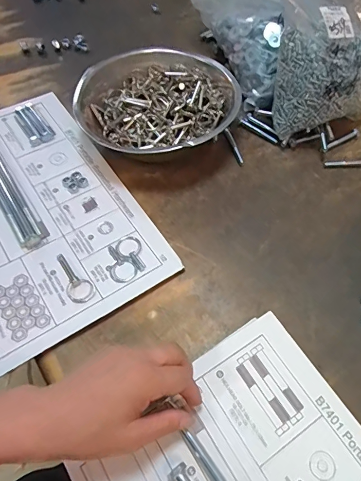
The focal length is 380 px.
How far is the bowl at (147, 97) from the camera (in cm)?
54.9
